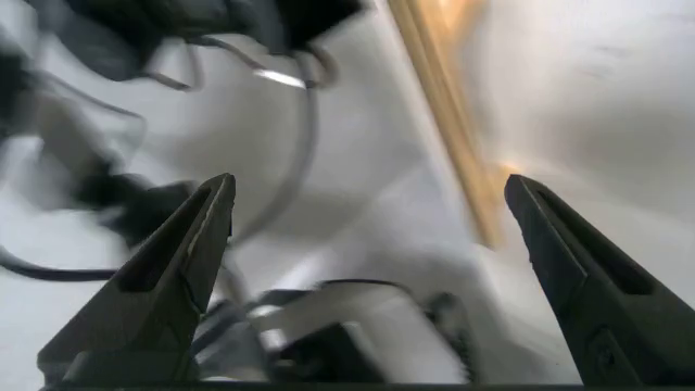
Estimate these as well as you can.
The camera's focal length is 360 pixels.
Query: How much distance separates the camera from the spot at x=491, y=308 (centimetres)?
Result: 70.6 centimetres
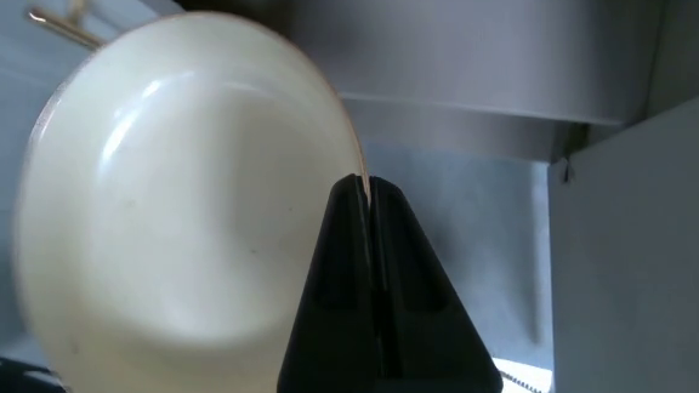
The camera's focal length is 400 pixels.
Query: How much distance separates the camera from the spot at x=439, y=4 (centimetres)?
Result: 46.0 centimetres
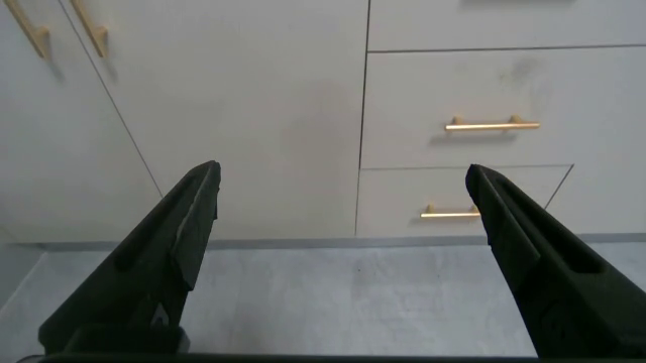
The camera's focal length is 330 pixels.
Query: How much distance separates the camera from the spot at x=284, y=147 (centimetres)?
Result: 60.8 centimetres
